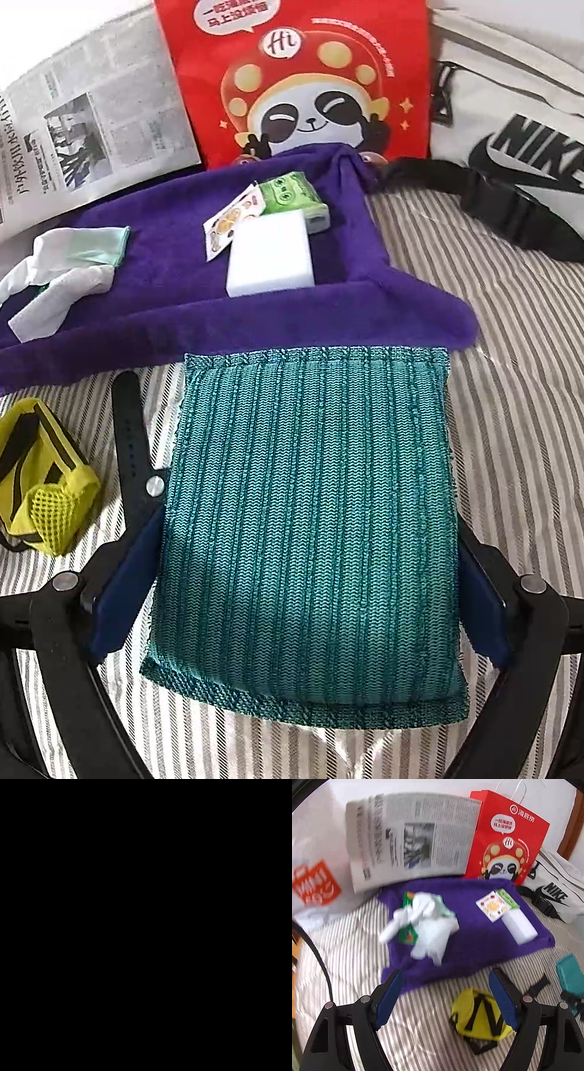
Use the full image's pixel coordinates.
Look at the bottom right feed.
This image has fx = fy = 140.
Please report the distance between the lens and the newspaper near (413,840).
236 mm
Roughly how far is the newspaper near (413,840) from pixel (564,956) in the actual scene?
474 mm
which one is more distant pixel (496,992) or pixel (361,879)
Pixel (361,879)
Could you estimate how far pixel (494,847) is from the camera?
283 mm
What's the camera depth reading for pixel (564,956)?
255 mm
How far is it from pixel (386,914) over to pixel (496,992)?
254 mm
